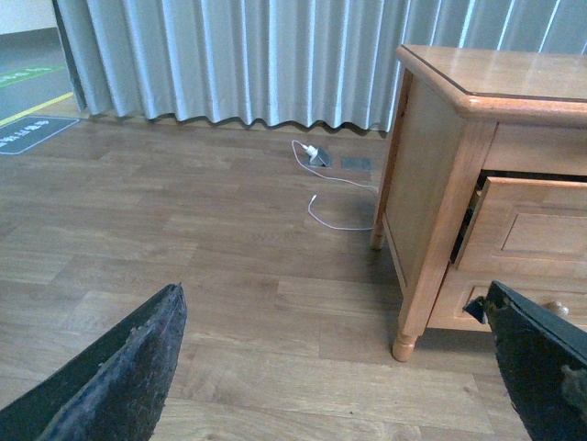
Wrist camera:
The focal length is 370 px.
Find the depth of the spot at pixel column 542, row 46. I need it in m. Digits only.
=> 1.53
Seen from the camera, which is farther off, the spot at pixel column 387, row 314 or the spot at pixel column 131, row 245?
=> spot at pixel column 131, row 245
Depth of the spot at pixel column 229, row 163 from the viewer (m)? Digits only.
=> 1.48
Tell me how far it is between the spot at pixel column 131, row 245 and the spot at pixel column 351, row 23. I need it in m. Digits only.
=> 1.29
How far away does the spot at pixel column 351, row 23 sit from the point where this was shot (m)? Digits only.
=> 1.57
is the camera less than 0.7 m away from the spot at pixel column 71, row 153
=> no
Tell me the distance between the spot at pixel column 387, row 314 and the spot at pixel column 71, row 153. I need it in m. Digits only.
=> 1.44
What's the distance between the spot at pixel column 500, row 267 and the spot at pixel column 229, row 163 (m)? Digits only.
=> 1.14
